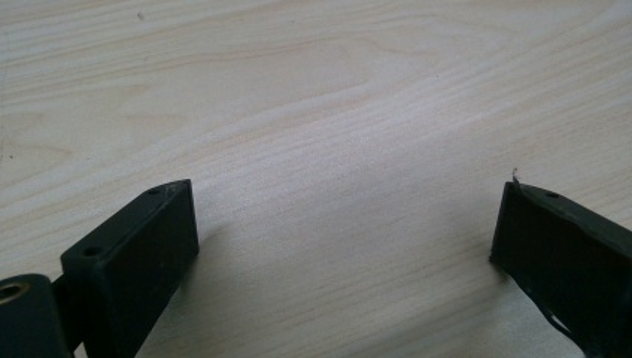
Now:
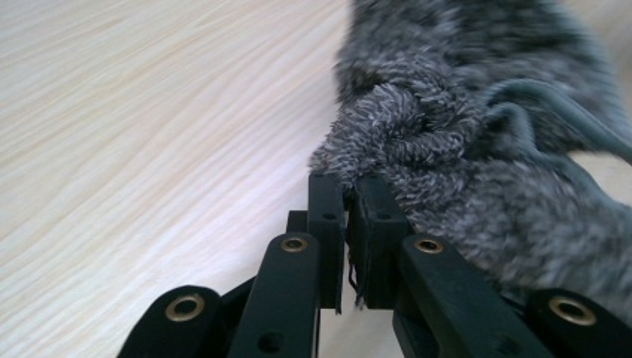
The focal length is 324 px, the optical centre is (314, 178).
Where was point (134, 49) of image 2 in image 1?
out of view
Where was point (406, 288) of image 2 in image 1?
on the gripper
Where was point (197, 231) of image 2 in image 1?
out of view
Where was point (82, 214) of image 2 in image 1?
out of view
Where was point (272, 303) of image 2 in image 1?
on the gripper
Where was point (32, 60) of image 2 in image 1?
out of view
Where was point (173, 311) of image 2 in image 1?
on the gripper
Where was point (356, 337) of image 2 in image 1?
out of view
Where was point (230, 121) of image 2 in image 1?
out of view
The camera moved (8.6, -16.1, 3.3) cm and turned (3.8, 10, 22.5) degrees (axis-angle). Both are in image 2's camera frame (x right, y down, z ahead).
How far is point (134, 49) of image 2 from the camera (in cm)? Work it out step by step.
In image 1: out of view, so can't triangulate
Estimated depth ≈ 23.5 cm
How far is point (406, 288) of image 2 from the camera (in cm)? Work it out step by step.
In image 1: it moves with the camera, so can't triangulate
Estimated depth ≈ 7.3 cm
